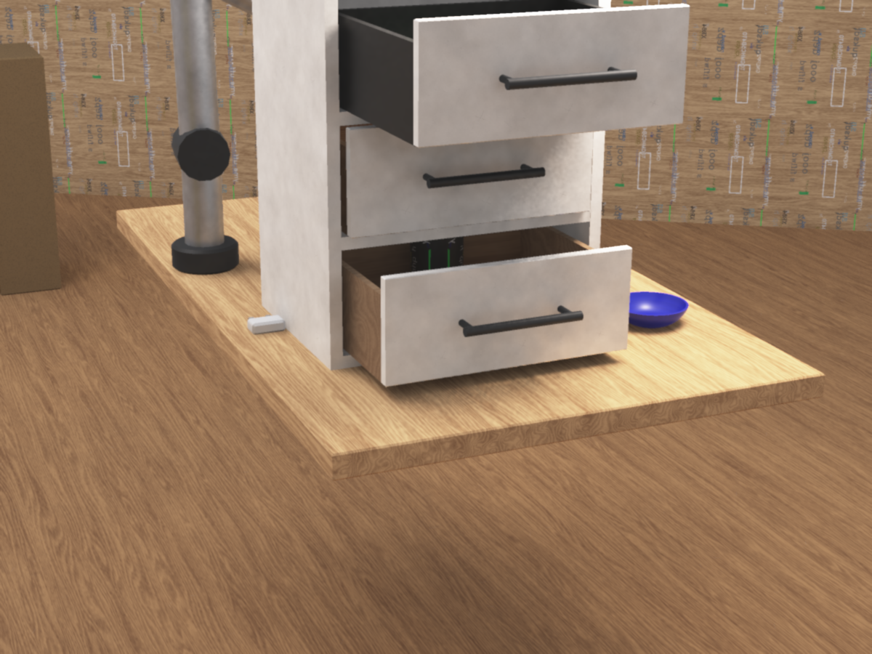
viewer distance to the charger located at [266, 324]: 1.87 meters
depth at the bowl located at [655, 309]: 1.95 meters
distance to pixel [103, 245] minus distance to pixel [756, 455]: 1.38 meters
